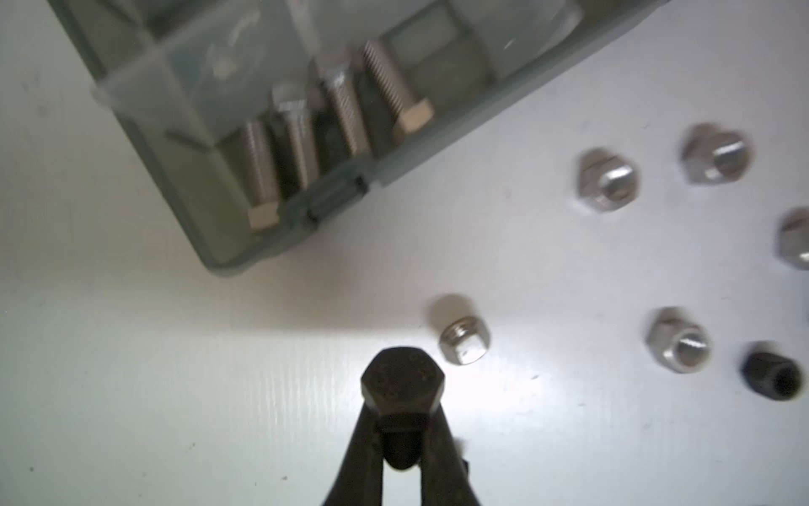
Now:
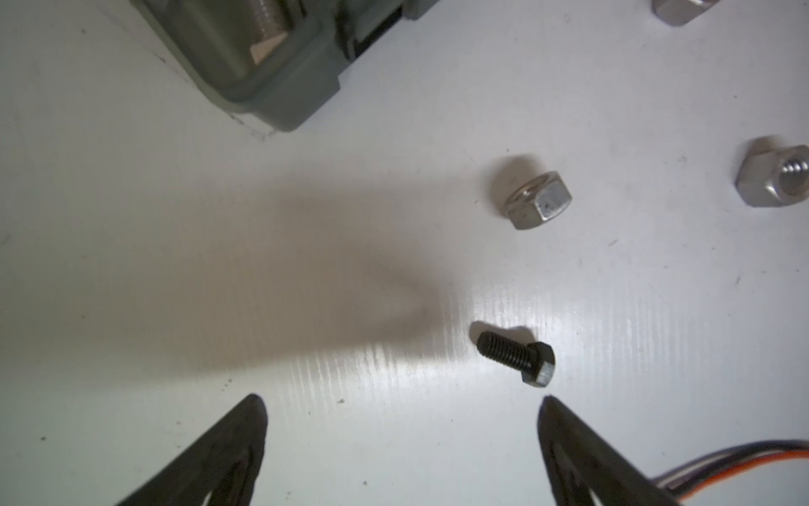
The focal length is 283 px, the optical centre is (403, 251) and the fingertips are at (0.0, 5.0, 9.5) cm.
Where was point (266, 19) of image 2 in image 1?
[265, 185]
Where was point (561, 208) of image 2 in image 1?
[477, 357]
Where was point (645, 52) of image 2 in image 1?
[573, 227]
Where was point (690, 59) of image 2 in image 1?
[612, 237]
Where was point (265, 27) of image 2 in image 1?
[264, 190]
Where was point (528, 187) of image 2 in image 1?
[462, 323]
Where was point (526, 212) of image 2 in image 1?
[450, 353]
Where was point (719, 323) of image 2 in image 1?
[628, 463]
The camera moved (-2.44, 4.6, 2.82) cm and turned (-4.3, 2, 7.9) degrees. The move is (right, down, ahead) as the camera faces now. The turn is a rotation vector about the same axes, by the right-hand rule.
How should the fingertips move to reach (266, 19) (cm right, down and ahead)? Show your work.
Match in image 1: (265, 185)
Lens distortion: small
Without the rotation = (265, 185) rotated by (4.3, -2, -7.9) degrees = (240, 182)
Shift in y = 182 − 19 = 163 px
Pixels from centre = 182 − 251 = -69 px
Depth = (focal length × move down − pixels from centre × move ahead) ÷ shift = (283 × 4.6 − (-69) × 2.82) ÷ 163 = (1301.8 − (-194.58)) ÷ 163 = 1496.38 ÷ 163 = 9.2 cm
Right of the camera ≈ -4.5 cm
Down from the camera ≈ -7.1 cm
Offset = (right, down, depth) − fingertips = (-4.5, -7.1, 9.2) − (0.0, 5.0, 9.5) = (-4.5, -12.1, -0.3) cm
Between the fingers? no
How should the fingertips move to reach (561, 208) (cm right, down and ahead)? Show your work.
Match in image 1: (477, 357)
Lens distortion: small, but non-square pixels can throw off triangulation
Depth ≈ 10.6 cm
Right of the camera = (x − centre x) × depth ÷ focal length = (561 − 403) × 10.6 ÷ 283 = 5.9 cm
Down from the camera = (y − centre y) × depth ÷ focal length = (208 − 251) × 10.6 ÷ 283 = -1.6 cm
Offset = (right, down, depth) − fingertips = (5.9, -1.6, 10.6) − (0.0, 5.0, 9.5) = (5.9, -6.6, 1.1) cm
Between the fingers? no
